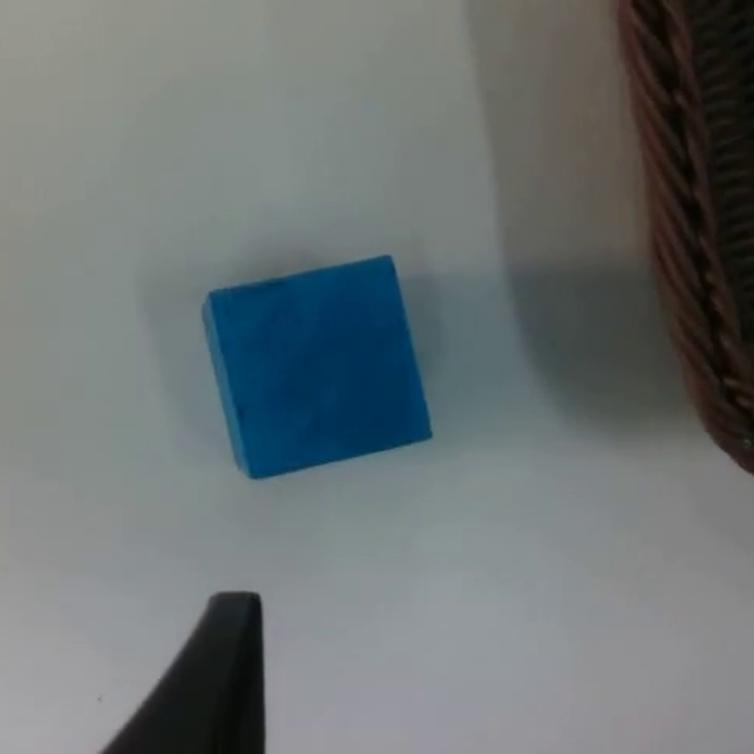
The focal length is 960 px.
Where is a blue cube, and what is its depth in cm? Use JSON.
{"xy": [318, 365], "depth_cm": 23.9}
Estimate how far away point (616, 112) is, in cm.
30.7
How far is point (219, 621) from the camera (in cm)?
10.5
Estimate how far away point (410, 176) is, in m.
0.297
